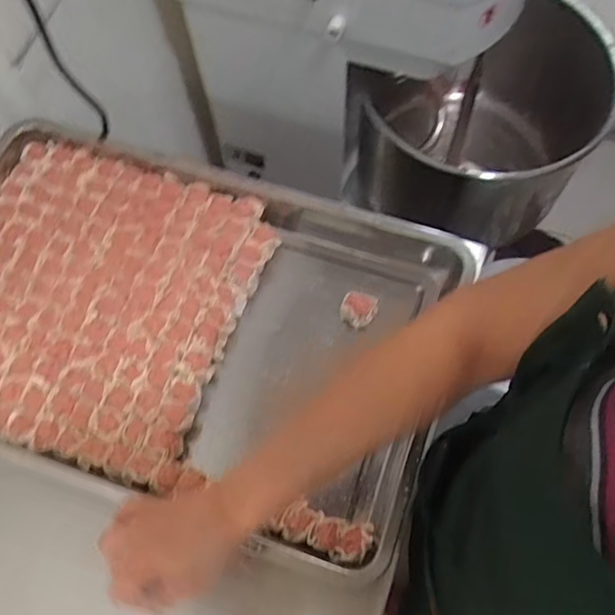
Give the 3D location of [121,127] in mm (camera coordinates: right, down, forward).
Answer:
(-434, -414, 1436)

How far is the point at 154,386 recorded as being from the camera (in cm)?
63.2

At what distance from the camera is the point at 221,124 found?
1.303m

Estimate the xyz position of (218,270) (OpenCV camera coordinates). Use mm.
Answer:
(-103, -41, 697)

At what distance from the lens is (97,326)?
0.674m

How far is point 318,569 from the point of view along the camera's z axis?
53.8 cm

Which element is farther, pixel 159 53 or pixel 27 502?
pixel 159 53

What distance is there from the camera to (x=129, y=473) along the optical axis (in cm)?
59.9

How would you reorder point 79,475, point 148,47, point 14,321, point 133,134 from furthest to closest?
point 133,134 → point 148,47 → point 14,321 → point 79,475

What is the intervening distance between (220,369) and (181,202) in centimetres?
21.4

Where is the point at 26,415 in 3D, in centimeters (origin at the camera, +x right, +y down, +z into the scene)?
(-30.0, 11.7, 63.1)

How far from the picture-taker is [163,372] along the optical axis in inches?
25.26

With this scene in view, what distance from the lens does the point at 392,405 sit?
0.403 metres

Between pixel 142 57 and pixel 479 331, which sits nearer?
pixel 479 331

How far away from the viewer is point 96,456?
0.607m

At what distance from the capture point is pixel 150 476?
0.590m

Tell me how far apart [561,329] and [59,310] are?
560mm

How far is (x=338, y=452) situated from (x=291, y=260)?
13.99 inches

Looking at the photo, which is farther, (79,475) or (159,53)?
(159,53)

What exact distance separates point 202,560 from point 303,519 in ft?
0.551

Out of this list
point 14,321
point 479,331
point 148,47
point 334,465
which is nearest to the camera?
point 479,331

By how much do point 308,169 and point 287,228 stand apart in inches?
26.37

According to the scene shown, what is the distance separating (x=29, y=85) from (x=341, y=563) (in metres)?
0.793
